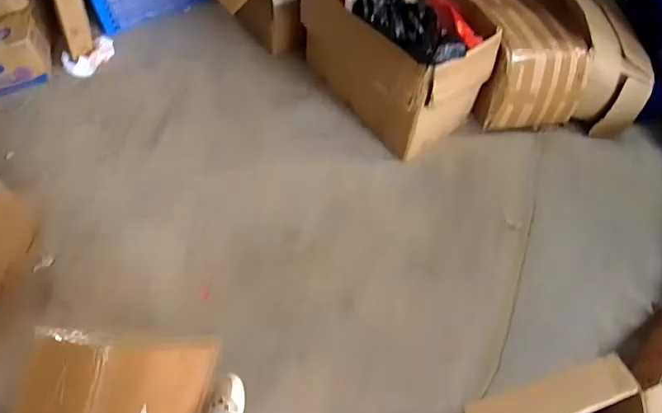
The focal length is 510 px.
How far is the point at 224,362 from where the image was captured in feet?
4.301

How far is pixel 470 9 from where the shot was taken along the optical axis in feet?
4.556

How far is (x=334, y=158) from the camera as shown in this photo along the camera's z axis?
1.675 meters

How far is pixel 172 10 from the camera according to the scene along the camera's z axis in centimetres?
190.5

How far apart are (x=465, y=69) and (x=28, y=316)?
4.895ft

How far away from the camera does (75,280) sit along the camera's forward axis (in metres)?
1.416

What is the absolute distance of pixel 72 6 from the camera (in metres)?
1.560

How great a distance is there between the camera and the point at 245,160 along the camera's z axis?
1.667 metres

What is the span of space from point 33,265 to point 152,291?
1.410 feet

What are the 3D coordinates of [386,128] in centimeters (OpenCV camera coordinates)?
(18.3, -24.4, 159.8)

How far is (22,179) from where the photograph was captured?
1597 millimetres

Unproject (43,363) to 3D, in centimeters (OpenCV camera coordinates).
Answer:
(-25.8, 14.3, 39.3)

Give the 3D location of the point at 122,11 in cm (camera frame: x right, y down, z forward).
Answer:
(-76.1, -80.1, 179.1)

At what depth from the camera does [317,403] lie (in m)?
1.288
